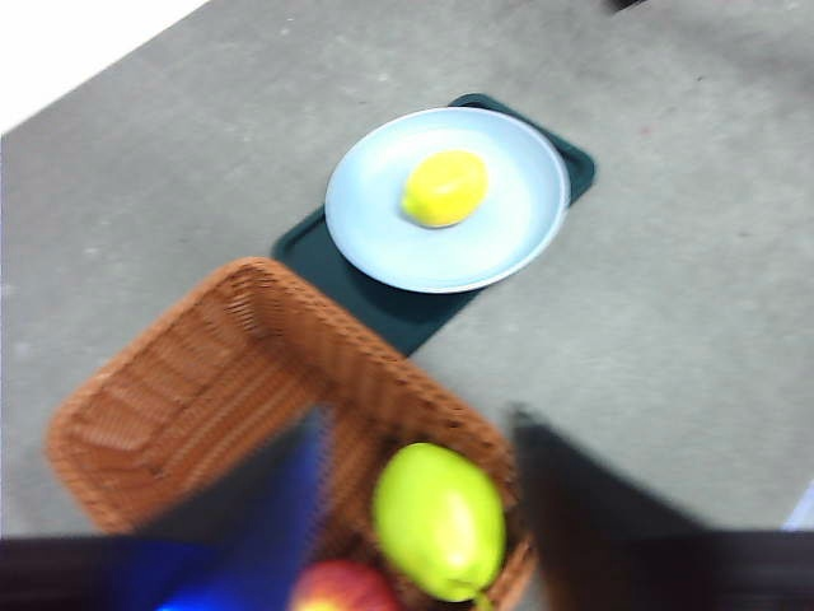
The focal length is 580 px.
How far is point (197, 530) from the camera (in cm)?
7.9
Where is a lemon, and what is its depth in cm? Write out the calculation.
Position in the image: (444, 187)
Opposite edges: (422, 224), (470, 152)
Size in pixels = sqrt((470 - 422)^2 + (224 - 152)^2) = 87 px
Real size ≈ 7.0 cm
Distance from the camera = focal length * real size / size in pixels = 580 * 7.0 / 87 = 46.7 cm
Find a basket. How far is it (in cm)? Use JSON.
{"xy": [167, 407], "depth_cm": 43.1}
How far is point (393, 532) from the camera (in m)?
0.31
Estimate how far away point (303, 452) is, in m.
0.10
